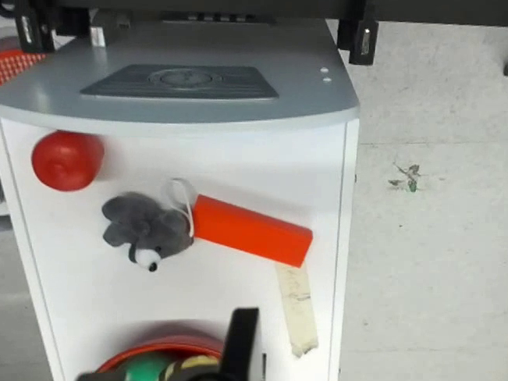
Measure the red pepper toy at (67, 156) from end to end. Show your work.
Actual size ≈ 3.9 cm
Edges: (62, 191), (71, 132)
Size in the image = √((71 - 62)² + (191 - 132)²) = 60 px
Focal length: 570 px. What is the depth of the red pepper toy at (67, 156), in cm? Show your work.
Depth = focal length × actual size / size in the image = 570 × 3.9 / 60 = 37.0 cm
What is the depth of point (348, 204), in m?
0.43
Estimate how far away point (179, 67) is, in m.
0.46
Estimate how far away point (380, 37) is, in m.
1.13
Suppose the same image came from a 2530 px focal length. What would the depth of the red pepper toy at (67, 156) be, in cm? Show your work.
Depth = focal length × actual size / size in the image = 2530 × 3.9 / 60 = 164.4 cm
